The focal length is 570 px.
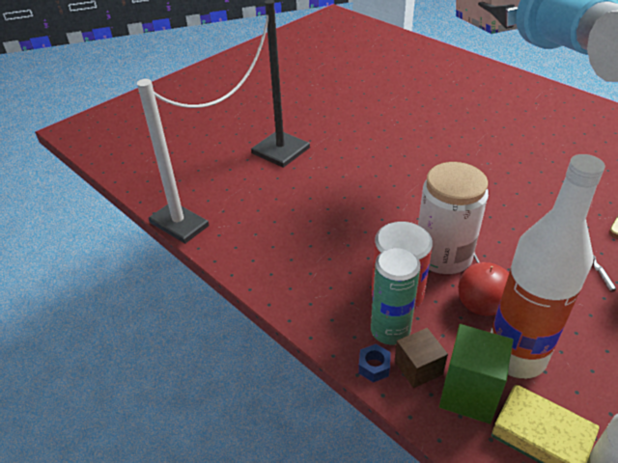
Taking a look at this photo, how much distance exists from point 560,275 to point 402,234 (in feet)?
0.71

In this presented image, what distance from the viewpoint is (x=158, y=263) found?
2.00 m

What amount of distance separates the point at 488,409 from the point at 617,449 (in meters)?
0.13

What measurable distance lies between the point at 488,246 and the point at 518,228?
0.228 feet

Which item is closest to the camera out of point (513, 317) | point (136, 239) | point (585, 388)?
point (513, 317)

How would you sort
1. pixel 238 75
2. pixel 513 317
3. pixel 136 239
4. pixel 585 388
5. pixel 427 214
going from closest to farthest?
pixel 513 317 < pixel 585 388 < pixel 427 214 < pixel 238 75 < pixel 136 239

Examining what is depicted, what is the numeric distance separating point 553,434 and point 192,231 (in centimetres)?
57.8

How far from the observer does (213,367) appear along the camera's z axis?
66.08 inches

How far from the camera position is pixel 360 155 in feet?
3.50

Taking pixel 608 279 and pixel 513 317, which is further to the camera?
pixel 608 279

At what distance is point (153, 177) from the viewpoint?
1037mm

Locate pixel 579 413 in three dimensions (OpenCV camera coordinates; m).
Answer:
(0.320, 0.215, 0.672)

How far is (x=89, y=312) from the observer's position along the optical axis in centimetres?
184.9

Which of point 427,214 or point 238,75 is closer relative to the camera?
point 427,214

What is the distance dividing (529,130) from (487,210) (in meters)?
0.27

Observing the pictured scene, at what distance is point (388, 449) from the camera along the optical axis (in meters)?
1.48

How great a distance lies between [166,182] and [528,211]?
584 millimetres

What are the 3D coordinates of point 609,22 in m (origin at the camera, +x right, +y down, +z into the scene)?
(0.276, -0.192, 0.523)

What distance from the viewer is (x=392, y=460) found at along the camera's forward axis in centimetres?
145.8

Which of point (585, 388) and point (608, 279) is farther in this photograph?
point (608, 279)

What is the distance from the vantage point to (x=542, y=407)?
0.65 metres

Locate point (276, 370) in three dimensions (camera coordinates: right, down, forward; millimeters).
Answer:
(-95, 408, 1665)

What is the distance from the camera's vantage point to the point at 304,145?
1071 mm
